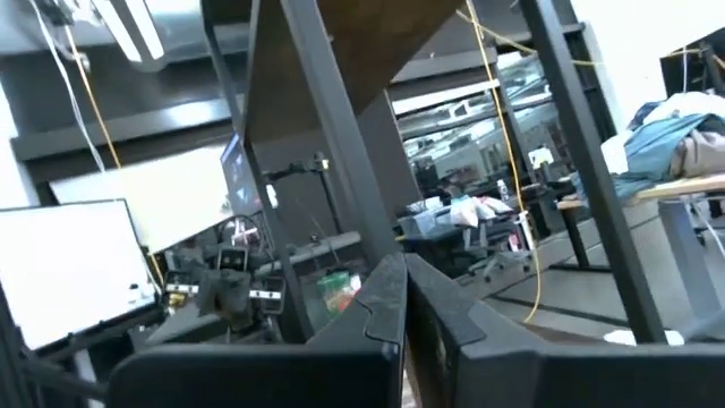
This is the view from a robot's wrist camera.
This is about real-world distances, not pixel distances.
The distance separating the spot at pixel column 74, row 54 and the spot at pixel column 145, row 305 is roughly 7.0 feet.
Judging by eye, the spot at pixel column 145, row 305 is 9.5 feet from the camera.
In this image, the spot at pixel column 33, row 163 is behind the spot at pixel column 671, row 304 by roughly 2.5 feet.
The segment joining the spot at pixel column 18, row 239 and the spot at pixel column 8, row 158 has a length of 2.3 feet.
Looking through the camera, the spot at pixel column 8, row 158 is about 8.7 feet away.
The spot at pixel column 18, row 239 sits 7.9 feet from the camera.
